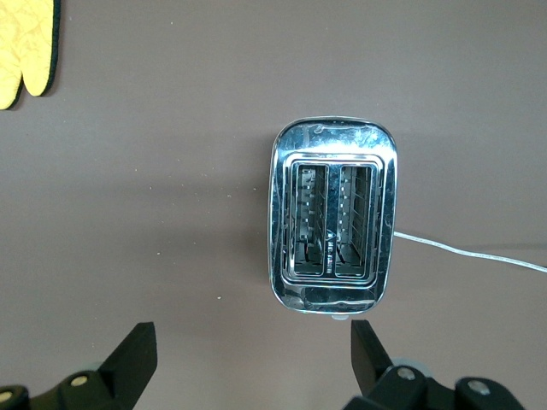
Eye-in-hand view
Input: Quick one: gripper-relative move to the toaster @ (333, 218), all three components? Round it.
Output: Right 3 inches, up 1 inch, forward 10 inches
